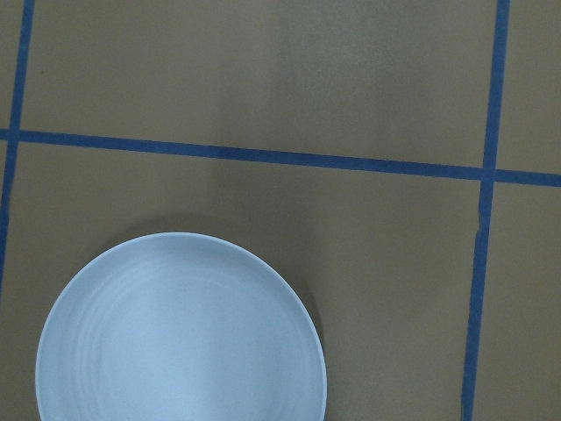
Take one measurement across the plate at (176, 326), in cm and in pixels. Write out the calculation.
Physical span ≈ 21.7 cm
Edge pixels: (44, 326), (313, 326)
Apparent span = 313 - 44 = 269 px
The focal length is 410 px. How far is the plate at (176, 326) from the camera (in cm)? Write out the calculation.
Depth = focal length * physical span / apparent span = 410 * 21.7 / 269 = 33.1 cm
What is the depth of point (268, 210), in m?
0.341
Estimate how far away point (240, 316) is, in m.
0.337
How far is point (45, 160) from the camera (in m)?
0.356
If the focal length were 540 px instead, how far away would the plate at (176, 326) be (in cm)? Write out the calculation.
Depth = focal length * physical span / apparent span = 540 * 21.7 / 269 = 43.6 cm
